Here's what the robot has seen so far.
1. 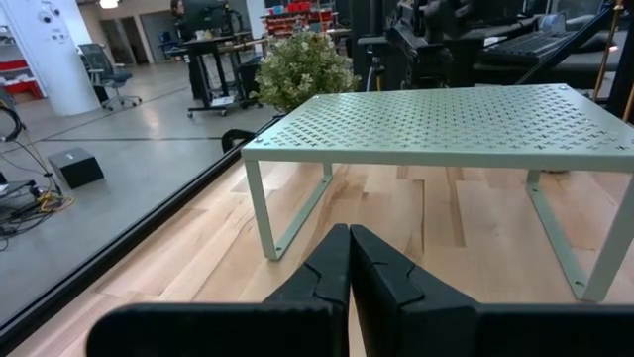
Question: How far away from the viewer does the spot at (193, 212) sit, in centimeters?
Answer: 51.7 centimetres

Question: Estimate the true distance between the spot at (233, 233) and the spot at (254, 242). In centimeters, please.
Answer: 4.0 centimetres

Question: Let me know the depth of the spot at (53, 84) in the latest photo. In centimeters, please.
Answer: 339.1 centimetres

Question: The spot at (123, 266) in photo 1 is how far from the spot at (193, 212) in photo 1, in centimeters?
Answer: 12.5 centimetres

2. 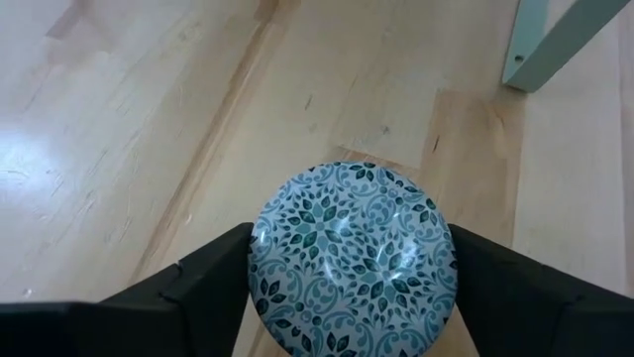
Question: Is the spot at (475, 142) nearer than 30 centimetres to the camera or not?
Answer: yes

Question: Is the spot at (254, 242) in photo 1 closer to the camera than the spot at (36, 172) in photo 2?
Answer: no

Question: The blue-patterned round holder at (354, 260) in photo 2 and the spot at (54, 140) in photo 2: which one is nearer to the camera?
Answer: the blue-patterned round holder at (354, 260) in photo 2

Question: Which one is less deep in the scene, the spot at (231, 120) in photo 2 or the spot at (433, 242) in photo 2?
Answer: the spot at (433, 242) in photo 2

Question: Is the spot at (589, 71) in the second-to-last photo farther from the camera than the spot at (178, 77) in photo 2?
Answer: yes

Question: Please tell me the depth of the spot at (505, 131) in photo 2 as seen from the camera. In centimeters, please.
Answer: 15.2 centimetres

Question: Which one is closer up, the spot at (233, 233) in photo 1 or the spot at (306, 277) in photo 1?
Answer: the spot at (306, 277) in photo 1

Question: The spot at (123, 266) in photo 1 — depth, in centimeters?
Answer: 42.8 centimetres

